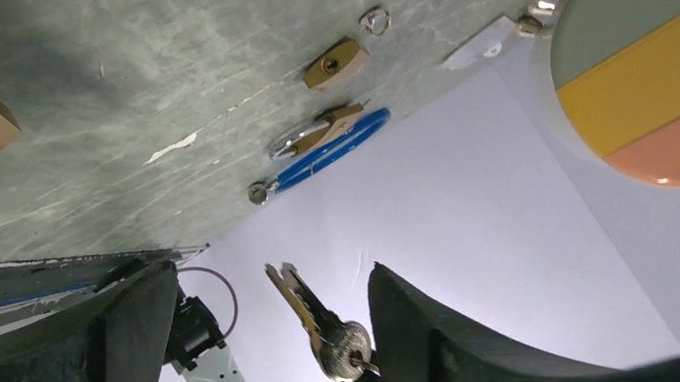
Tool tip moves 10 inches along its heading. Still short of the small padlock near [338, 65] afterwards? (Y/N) N
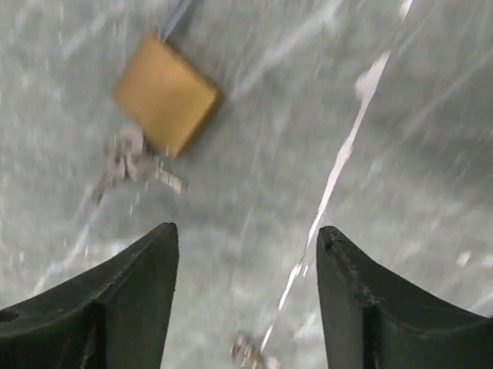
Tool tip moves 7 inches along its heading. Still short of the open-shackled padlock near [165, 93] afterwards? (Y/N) N
